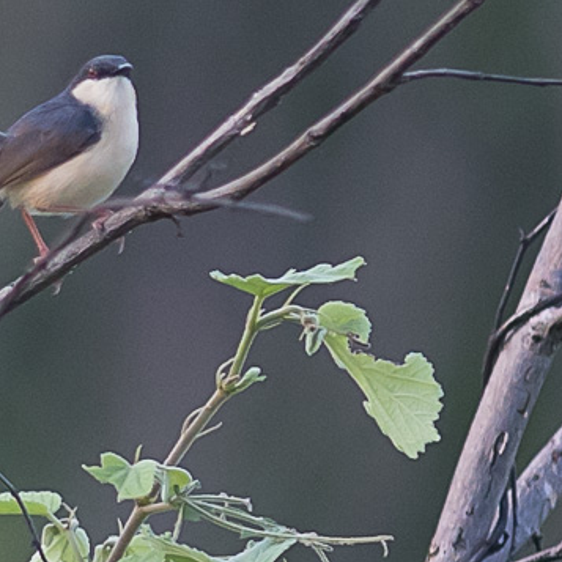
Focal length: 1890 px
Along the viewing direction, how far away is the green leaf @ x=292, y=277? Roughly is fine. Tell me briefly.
About 61 centimeters.
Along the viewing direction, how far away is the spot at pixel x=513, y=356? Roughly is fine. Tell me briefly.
About 71 centimeters.
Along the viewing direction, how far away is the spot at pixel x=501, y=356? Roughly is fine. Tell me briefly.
About 71 centimeters.
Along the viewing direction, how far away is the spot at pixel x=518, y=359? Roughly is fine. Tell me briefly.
About 70 centimeters.
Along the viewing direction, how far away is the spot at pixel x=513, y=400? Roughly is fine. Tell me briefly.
About 70 centimeters.
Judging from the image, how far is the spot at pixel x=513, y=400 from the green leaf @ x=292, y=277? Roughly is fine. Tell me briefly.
Just about 13 centimeters.
